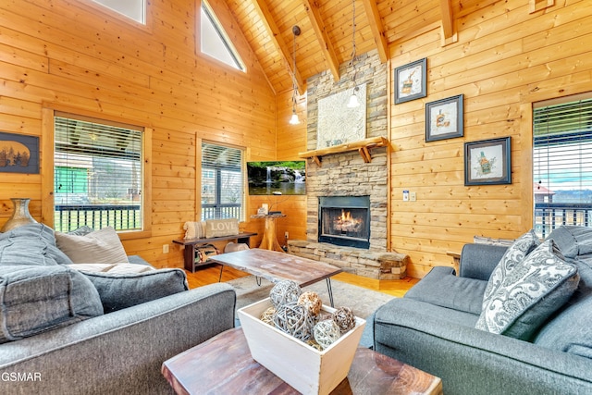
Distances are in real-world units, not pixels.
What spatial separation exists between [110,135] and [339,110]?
10.7 feet

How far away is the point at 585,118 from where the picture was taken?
243 centimetres

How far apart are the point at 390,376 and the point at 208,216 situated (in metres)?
3.89

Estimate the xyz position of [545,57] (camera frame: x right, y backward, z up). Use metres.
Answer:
(2.48, -2.56, 1.39)

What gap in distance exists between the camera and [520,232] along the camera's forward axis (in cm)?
267

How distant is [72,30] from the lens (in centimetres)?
292

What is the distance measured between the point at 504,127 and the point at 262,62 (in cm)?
402

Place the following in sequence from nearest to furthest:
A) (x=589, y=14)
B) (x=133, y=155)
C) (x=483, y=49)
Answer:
(x=589, y=14), (x=483, y=49), (x=133, y=155)

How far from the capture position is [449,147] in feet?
10.3

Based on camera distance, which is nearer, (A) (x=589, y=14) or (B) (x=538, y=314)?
(B) (x=538, y=314)

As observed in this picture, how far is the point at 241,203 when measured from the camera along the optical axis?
4707mm

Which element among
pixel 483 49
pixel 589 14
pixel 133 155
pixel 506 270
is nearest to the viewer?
pixel 506 270

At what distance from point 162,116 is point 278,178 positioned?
194cm

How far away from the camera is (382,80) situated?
3734 mm

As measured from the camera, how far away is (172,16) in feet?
12.1

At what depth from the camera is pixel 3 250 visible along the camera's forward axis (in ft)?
3.73

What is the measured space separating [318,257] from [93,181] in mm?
3173

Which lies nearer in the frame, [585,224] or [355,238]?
[585,224]

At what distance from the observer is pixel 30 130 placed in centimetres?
268

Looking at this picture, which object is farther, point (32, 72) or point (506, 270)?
point (32, 72)

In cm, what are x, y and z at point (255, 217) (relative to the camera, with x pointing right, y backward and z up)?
(-70, -449, -36)

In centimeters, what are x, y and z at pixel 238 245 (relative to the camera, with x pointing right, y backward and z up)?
(-95, -421, -79)

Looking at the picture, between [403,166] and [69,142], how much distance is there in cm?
412
